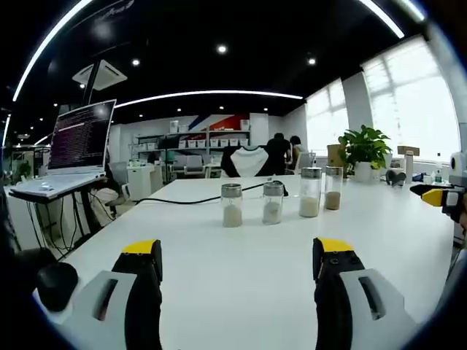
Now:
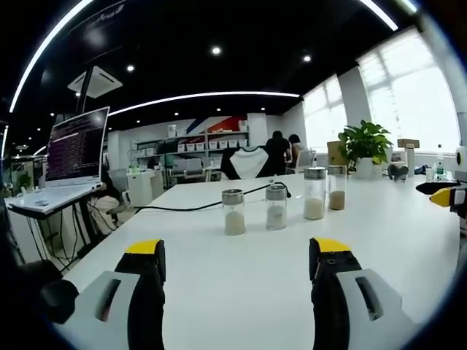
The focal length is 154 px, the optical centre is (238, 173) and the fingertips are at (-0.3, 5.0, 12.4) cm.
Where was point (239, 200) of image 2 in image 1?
[237, 194]
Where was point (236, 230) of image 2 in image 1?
[233, 223]
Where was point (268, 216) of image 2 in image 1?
[265, 212]
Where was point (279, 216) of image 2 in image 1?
[274, 211]
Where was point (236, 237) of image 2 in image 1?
[233, 229]
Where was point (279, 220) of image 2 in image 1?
[274, 216]
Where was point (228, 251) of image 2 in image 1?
[224, 242]
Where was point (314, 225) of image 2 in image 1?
[309, 222]
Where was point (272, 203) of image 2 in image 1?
[269, 199]
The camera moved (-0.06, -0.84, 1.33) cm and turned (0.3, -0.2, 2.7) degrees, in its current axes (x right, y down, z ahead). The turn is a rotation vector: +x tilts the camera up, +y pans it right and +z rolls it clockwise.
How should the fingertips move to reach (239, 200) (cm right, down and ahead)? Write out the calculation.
Same point in image 1: (237, 194)
Lens distortion: small
Without the rotation = (237, 194) rotated by (-0.3, 0.2, -2.7) degrees = (239, 195)
Shift in y = 195 − 200 = -5 px, too small to triangulate
Depth ≈ 29.8 cm
Right of the camera = (x − centre x) × depth / focal length = (239 − 238) × 29.8 / 154 = 0.2 cm
Down from the camera = (y − centre y) × depth / focal length = (200 − 173) × 29.8 / 154 = 5.2 cm
Offset = (right, down, depth) − fingertips = (0.2, 5.2, 29.8) − (-0.3, 5.0, 12.4) = (0.5, 0.2, 17.4) cm
Would closing now pinch that exact spot? no
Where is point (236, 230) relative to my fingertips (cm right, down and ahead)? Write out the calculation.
Same point in image 1: (233, 223)
Lens distortion: small
Without the rotation = (233, 223) rotated by (-0.3, 0.2, -2.7) degrees = (236, 224)
Shift in y = 224 − 230 = -6 px, too small to triangulate
Depth ≈ 30.1 cm
Right of the camera ≈ -0.3 cm
Down from the camera ≈ 11.8 cm
Offset = (right, down, depth) − fingertips = (-0.3, 11.8, 30.1) − (-0.3, 5.0, 12.4) = (0.0, 6.8, 17.7) cm
Would closing now pinch that exact spot? no
